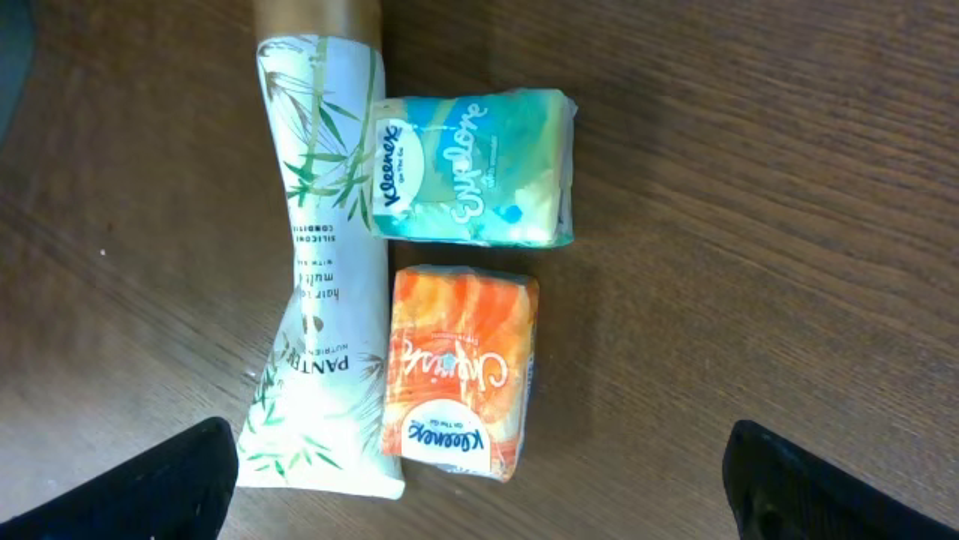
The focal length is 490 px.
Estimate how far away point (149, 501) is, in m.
0.071
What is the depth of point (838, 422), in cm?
16.0
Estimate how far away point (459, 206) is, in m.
0.172
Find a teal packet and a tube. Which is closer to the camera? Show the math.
Teal packet: at (471, 165), depth: about 16.8 cm
Tube: at (307, 447), depth: about 19.1 cm
Compare the depths: 16.8 < 19.1
Closer to the camera: teal packet
